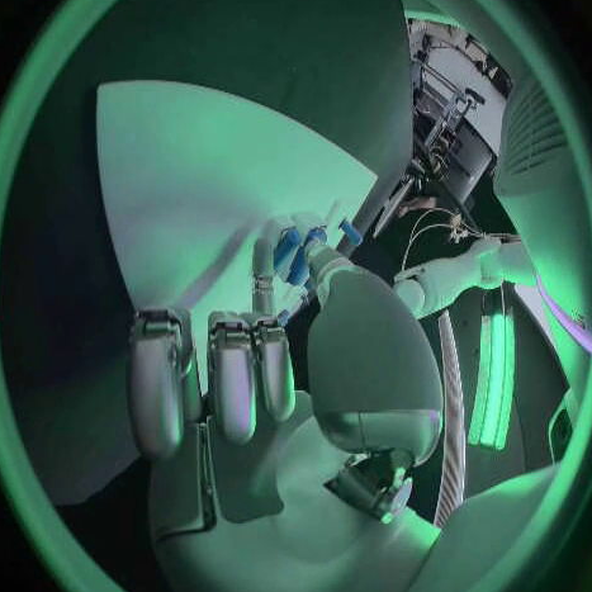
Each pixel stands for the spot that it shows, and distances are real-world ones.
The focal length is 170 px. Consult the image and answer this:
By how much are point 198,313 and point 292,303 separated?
280 mm

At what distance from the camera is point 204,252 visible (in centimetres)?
10.1

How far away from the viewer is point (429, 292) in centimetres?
36.0

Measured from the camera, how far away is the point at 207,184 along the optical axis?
7.2 centimetres

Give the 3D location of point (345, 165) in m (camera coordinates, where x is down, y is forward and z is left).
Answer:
(-0.117, 0.165, -0.056)

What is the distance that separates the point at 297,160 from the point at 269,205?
1.37 inches

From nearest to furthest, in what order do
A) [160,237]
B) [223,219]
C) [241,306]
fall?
[160,237] → [223,219] → [241,306]

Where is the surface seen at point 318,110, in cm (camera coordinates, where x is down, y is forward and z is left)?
(-10.0, 8.8, -1.6)

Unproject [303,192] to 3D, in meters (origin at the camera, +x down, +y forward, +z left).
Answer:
(-0.076, 0.143, -0.007)

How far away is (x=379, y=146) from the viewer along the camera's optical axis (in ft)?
0.663

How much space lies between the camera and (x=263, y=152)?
85 millimetres

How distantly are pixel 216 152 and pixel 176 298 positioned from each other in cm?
8.2

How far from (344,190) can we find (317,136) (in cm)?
11.6

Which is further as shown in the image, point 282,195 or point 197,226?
point 282,195

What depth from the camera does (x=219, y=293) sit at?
0.471 ft

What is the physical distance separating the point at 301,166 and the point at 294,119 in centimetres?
3.6

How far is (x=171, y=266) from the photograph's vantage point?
0.085 m

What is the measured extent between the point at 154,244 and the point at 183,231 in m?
0.017

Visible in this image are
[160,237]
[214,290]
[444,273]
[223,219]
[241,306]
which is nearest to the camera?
[160,237]

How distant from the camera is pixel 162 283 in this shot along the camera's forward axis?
85 millimetres

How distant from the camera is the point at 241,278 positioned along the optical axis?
0.515ft

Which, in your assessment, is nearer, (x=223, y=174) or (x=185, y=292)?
(x=223, y=174)

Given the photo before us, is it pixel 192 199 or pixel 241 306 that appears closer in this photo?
pixel 192 199
